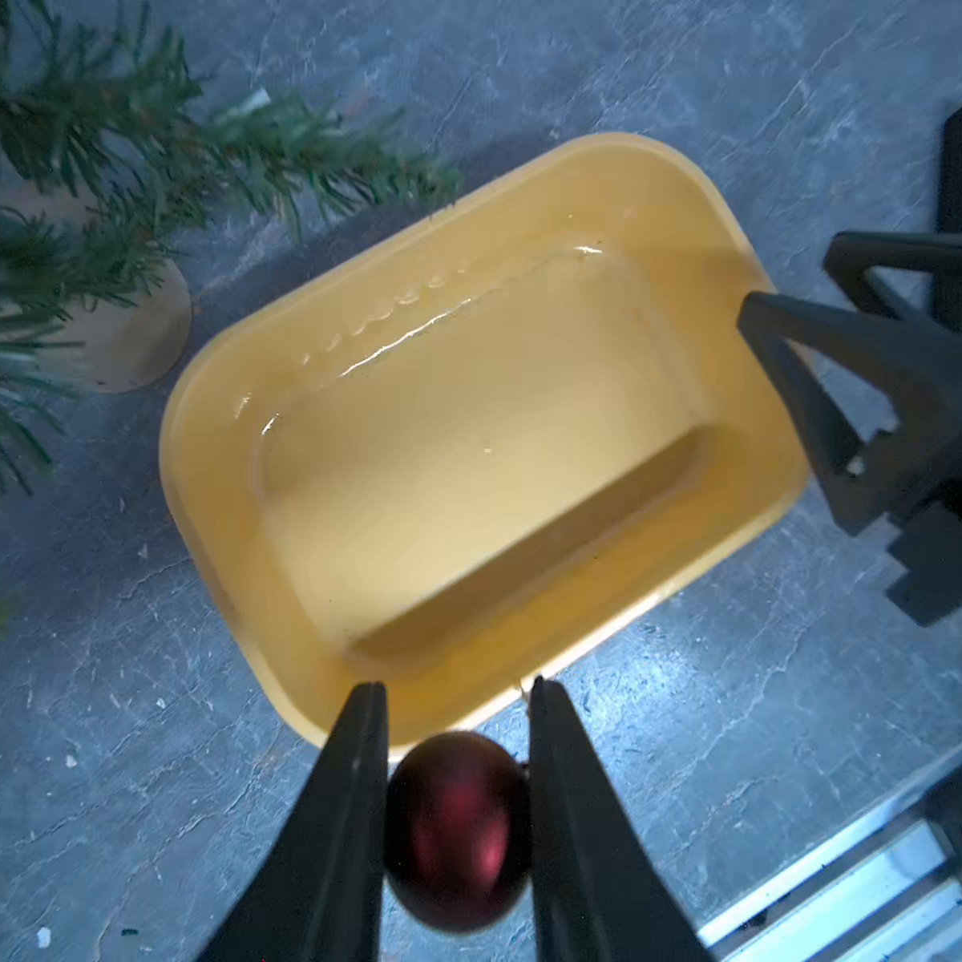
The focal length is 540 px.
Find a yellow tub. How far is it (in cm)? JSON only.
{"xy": [484, 438], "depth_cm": 27.2}
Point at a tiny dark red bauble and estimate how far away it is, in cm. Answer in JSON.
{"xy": [458, 793], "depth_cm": 7.5}
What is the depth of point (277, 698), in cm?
19.0
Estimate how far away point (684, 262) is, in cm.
25.8
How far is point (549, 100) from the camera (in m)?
0.299
